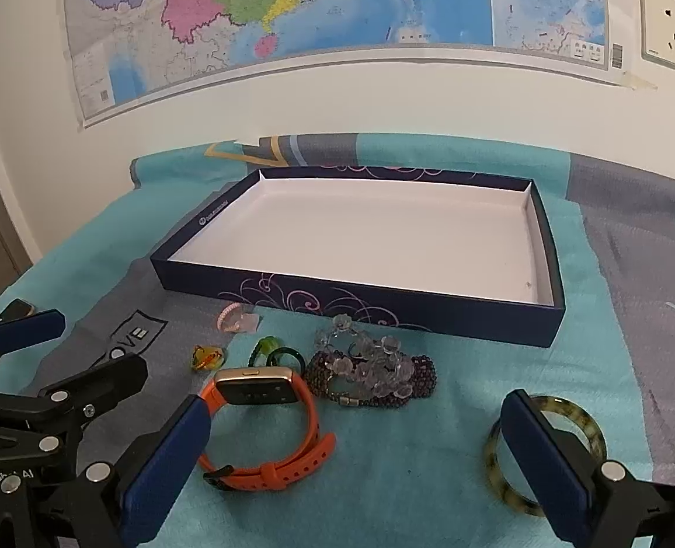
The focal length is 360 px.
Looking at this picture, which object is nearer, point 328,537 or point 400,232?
point 328,537

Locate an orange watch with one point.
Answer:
[311, 419]

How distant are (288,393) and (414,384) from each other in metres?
0.06

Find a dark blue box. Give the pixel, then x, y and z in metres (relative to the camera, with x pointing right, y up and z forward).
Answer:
(352, 297), at (0.009, -0.014, 0.208)

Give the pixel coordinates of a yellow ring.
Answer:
(209, 358)

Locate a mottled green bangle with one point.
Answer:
(588,428)

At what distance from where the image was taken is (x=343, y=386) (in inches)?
6.91

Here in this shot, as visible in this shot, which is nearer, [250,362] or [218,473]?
[218,473]

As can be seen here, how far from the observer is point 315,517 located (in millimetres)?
127

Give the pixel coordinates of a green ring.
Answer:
[276, 352]

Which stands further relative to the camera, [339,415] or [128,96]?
[128,96]

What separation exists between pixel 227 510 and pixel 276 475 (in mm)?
34

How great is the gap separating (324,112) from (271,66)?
0.10 meters

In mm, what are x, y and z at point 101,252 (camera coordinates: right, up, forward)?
(-284, 30, 363)

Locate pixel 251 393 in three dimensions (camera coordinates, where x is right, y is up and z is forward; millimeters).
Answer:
(-44, -60, 172)

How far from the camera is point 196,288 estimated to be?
0.26 metres

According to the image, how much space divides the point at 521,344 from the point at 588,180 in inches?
10.47

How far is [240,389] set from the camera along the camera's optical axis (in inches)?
6.67

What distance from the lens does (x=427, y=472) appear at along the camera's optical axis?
0.14 metres

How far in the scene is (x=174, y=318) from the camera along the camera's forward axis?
0.25 m

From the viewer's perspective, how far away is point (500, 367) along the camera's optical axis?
17.6 centimetres

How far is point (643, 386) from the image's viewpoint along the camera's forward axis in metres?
0.14
